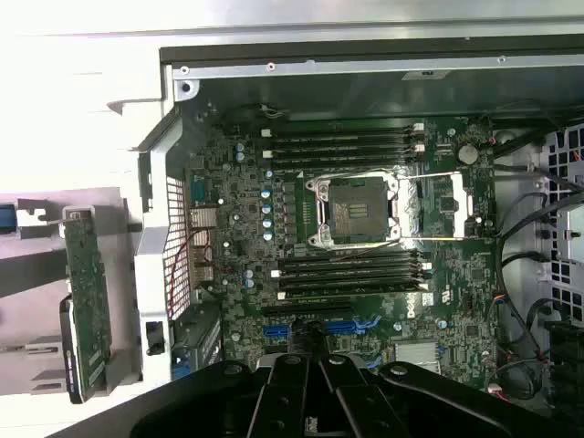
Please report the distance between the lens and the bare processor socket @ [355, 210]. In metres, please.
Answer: Around 0.359 m
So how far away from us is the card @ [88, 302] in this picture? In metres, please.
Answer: Around 0.312 m
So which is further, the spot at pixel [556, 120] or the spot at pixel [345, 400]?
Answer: The spot at pixel [556, 120]
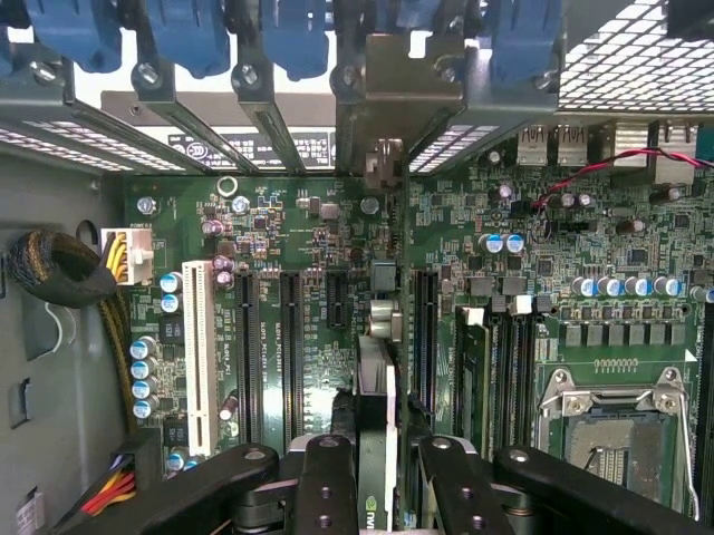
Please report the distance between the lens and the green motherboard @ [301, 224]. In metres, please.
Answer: Around 0.200 m
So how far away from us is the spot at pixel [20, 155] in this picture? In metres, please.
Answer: Around 0.137 m
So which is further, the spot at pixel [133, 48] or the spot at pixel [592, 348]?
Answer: The spot at pixel [592, 348]
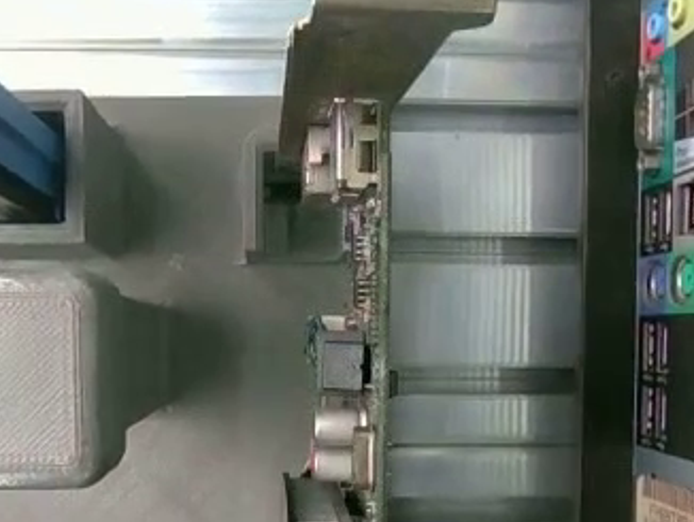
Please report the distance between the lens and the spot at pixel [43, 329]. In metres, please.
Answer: Around 0.105 m
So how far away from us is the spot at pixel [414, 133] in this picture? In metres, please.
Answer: Around 0.263 m
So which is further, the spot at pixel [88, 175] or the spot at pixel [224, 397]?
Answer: The spot at pixel [224, 397]
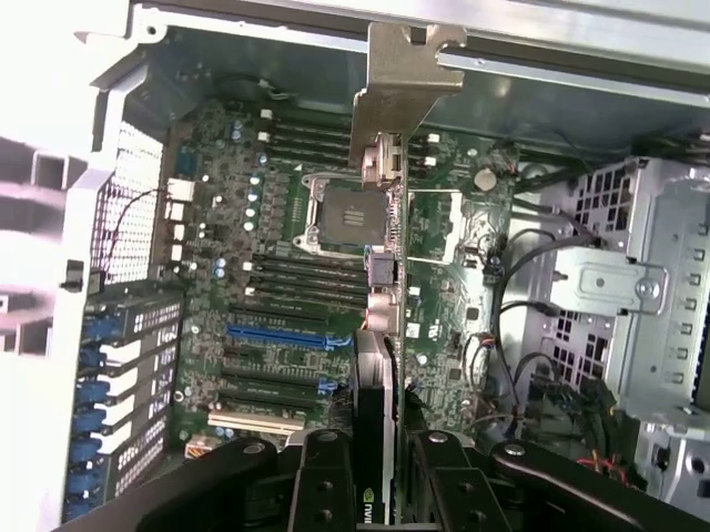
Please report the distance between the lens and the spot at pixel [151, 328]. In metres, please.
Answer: Around 0.335 m
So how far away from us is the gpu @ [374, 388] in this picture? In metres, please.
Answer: Around 0.127 m
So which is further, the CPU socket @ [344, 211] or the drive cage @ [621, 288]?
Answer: The CPU socket
